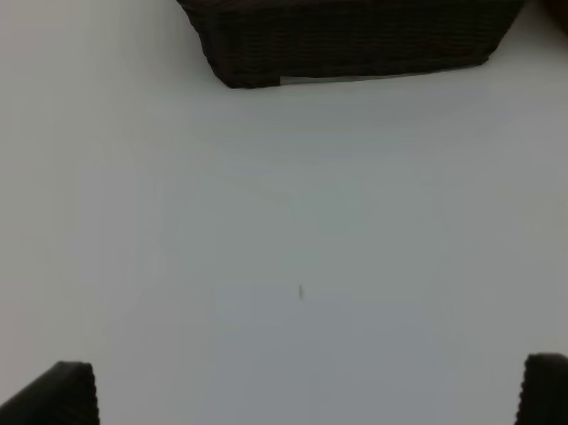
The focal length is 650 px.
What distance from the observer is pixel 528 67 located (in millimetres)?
543

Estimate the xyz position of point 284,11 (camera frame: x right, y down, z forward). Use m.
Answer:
(0.000, -0.143, 0.464)

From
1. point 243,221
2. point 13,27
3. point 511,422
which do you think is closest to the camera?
point 511,422

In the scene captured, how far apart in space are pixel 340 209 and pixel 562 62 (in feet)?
0.814

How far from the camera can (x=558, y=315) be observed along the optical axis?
400 mm

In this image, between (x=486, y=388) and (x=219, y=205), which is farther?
(x=219, y=205)

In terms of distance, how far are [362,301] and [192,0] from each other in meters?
0.233

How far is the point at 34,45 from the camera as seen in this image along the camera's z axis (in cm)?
56.6

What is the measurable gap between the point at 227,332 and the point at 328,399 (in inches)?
2.87

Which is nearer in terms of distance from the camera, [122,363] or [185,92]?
[122,363]

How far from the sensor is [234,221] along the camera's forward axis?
44.6 cm

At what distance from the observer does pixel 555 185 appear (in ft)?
1.524

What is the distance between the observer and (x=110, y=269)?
0.422 meters

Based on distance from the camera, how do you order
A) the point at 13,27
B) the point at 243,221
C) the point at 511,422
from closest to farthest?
the point at 511,422
the point at 243,221
the point at 13,27

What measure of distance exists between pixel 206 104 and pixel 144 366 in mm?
225

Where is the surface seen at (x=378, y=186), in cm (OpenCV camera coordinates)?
(6.7, -1.9, 46.5)

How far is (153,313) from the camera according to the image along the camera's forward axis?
402mm

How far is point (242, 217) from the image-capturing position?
0.448 metres

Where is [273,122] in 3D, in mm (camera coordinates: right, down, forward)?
(-8, -70, 507)

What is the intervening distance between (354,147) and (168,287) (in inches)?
6.92

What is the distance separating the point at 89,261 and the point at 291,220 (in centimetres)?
13.6

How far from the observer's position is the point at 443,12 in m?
0.482

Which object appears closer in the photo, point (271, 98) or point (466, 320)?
point (466, 320)
